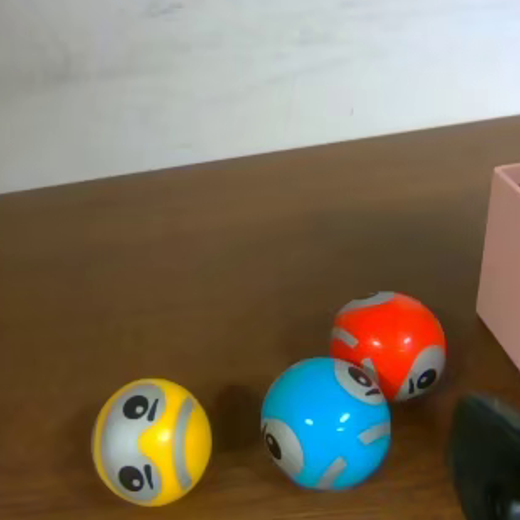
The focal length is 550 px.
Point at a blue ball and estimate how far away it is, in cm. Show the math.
Pixel: (323, 424)
Endpoints: (325, 357), (325, 488)
Span in pixels = 488 - 357 = 131 px
Actual span ~ 5.7 cm
Depth = focal length * actual span / span in pixels = 550 * 5.7 / 131 = 23.9 cm
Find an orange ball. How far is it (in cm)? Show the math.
Pixel: (387, 337)
Endpoints: (345, 306), (439, 377)
Span in pixels = sqrt((439 - 345)**2 + (377 - 306)**2) = 118 px
Actual span ~ 5.8 cm
Depth = focal length * actual span / span in pixels = 550 * 5.8 / 118 = 27.0 cm
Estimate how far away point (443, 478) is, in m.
0.26
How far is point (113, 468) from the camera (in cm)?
24.5
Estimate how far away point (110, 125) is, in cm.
61.4
